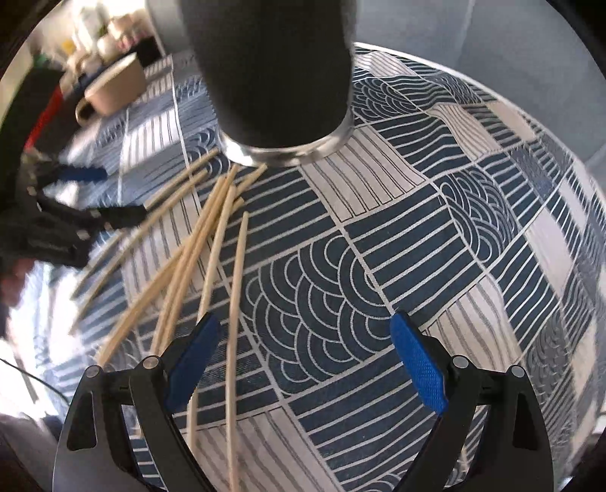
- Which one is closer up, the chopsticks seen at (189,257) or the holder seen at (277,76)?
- The nearer one is the holder.
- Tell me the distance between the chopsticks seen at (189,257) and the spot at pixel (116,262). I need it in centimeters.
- Close to 7.2 cm.
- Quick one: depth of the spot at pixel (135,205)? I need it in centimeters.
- Somewhere near 15.2 cm.
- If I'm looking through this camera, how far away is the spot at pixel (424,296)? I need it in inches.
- Roughly 4.6 in from the viewpoint.
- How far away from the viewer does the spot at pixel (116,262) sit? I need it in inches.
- 5.2 in, roughly.
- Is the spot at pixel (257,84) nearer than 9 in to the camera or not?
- Yes
